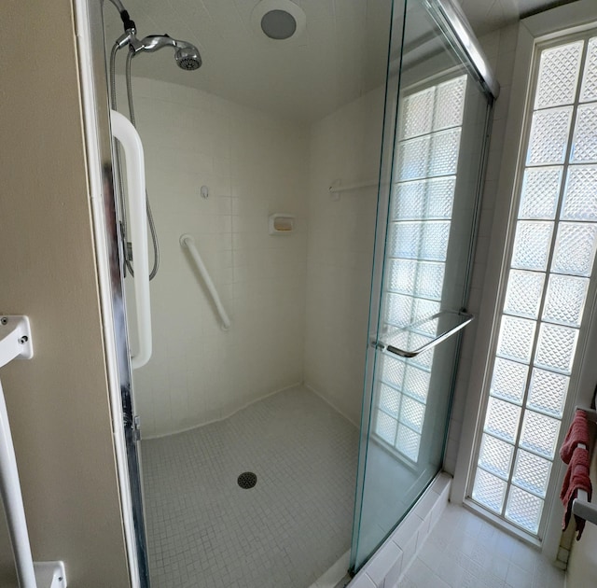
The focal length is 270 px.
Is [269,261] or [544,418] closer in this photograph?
[544,418]

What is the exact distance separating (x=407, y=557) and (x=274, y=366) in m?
1.36

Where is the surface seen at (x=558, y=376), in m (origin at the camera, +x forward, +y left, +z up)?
(1.10, -1.07, -0.34)

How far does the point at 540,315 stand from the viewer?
1.11 metres

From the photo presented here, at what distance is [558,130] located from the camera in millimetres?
1021

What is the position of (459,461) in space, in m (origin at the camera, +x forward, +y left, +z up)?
(1.35, -0.81, -0.84)

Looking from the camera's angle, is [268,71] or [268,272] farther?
[268,272]

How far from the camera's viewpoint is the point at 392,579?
1035 millimetres

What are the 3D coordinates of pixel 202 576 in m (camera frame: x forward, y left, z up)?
(1.04, 0.37, -1.10)

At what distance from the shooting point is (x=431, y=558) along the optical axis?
115 cm

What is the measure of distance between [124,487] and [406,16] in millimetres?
1237

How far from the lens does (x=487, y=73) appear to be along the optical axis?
1.00 meters

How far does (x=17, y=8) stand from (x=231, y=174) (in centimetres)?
147

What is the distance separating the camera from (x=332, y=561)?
109 centimetres

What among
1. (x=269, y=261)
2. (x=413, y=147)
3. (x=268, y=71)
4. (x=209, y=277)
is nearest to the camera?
(x=413, y=147)

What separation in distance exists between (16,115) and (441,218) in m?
1.21

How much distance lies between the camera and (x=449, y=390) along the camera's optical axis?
1355mm

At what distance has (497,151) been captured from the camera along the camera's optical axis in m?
1.12

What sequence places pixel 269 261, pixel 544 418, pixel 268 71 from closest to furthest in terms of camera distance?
pixel 544 418, pixel 268 71, pixel 269 261

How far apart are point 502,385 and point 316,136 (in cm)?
191

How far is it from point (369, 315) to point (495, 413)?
0.96 meters

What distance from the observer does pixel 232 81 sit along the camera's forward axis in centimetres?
146

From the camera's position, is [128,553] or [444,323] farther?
[444,323]
